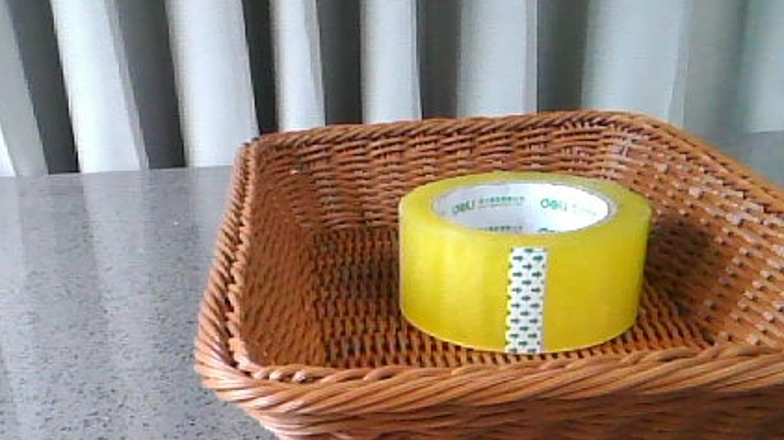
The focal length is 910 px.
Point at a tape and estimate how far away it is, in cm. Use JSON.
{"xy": [519, 260], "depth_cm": 36.7}
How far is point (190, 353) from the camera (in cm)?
42.9
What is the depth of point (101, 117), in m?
0.730
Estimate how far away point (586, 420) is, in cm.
27.0
